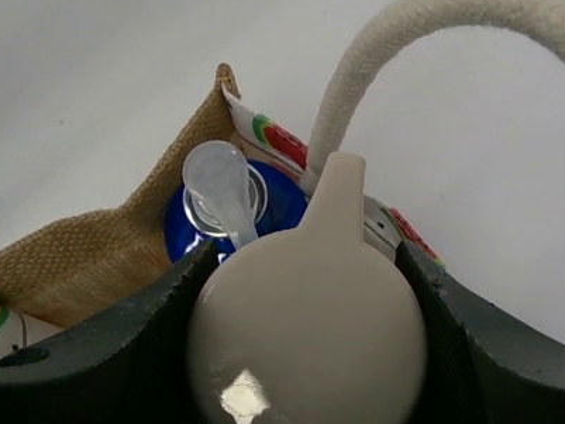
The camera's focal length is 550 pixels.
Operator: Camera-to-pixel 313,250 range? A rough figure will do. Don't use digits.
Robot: twelve centimetres
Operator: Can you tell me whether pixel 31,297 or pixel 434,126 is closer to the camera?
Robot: pixel 31,297
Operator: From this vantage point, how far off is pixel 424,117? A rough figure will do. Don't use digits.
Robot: thirty-seven centimetres
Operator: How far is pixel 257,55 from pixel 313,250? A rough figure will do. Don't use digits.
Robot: thirty-one centimetres
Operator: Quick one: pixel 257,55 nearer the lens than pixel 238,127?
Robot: no
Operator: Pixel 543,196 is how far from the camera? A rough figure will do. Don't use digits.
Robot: thirty-four centimetres
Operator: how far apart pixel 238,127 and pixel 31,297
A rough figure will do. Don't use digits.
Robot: ten centimetres
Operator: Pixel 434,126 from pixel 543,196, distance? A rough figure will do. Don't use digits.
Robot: eight centimetres
